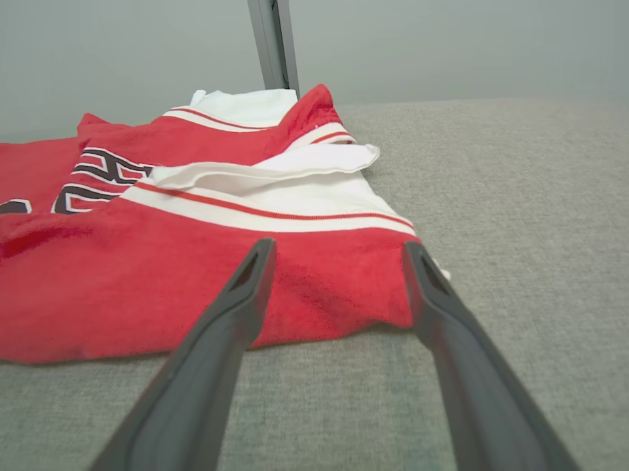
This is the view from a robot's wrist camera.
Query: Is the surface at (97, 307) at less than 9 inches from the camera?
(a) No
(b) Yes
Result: (b) Yes
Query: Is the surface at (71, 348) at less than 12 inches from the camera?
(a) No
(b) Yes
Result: (b) Yes
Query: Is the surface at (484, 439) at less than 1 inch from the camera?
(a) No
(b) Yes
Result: (a) No
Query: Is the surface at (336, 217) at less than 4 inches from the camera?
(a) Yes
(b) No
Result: (b) No
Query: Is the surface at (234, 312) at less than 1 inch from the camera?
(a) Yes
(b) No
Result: (b) No
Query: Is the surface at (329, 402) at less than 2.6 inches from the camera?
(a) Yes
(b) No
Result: (b) No
